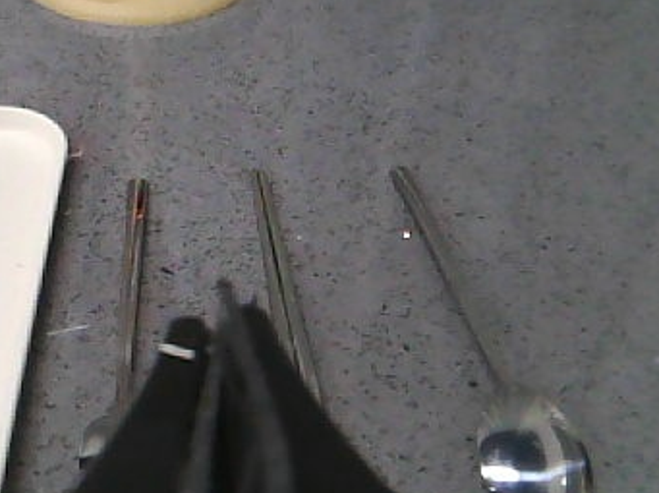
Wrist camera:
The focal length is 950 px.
1. Which direction, left or right, aligns the end effector with the slim silver utensil near (126,327)?
left
2. Along the gripper's forward direction, how far do the fingertips have left to the slim silver utensil near (126,327) (inches)? Roughly is fine.
9
